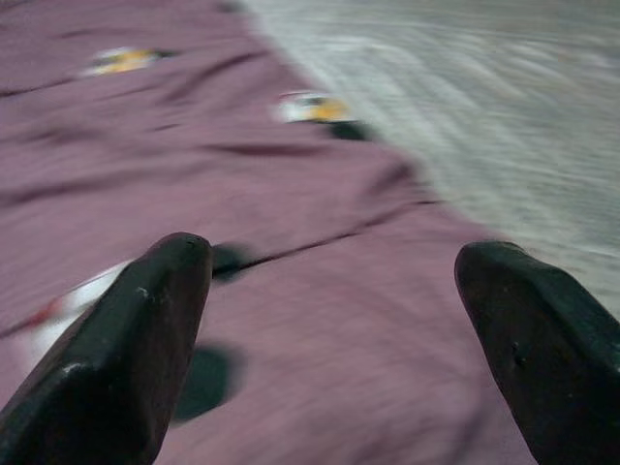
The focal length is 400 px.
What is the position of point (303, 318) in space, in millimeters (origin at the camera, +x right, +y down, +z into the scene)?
(-5, 45, 204)

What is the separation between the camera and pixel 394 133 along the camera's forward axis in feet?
1.41

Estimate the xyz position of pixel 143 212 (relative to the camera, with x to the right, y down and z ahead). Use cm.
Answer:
(-13.1, -1.5, 30.5)

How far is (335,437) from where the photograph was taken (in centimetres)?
17.3

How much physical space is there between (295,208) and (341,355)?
13.2cm

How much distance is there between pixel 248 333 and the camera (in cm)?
20.1

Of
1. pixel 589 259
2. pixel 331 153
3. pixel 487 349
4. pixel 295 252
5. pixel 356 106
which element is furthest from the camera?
pixel 356 106

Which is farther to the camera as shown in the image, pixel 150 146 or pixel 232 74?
pixel 232 74

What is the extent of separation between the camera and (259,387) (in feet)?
0.59

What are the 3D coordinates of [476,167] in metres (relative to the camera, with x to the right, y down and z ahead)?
(0.158, -0.063, 0.380)

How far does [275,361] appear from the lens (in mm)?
187

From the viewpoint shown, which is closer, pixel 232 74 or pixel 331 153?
pixel 331 153

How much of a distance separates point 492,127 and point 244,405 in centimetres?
39.7

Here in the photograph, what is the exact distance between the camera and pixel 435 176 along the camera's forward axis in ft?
1.21

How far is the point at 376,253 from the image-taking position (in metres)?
0.25

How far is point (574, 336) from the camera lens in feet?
0.20

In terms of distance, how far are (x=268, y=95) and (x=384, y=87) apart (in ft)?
0.52

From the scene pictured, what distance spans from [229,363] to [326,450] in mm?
59

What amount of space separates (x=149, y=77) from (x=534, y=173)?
0.45m

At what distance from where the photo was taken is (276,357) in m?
0.19

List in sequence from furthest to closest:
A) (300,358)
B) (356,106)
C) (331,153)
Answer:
(356,106) > (331,153) > (300,358)

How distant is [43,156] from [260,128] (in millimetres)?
201

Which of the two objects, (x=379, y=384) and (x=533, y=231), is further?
(x=533, y=231)
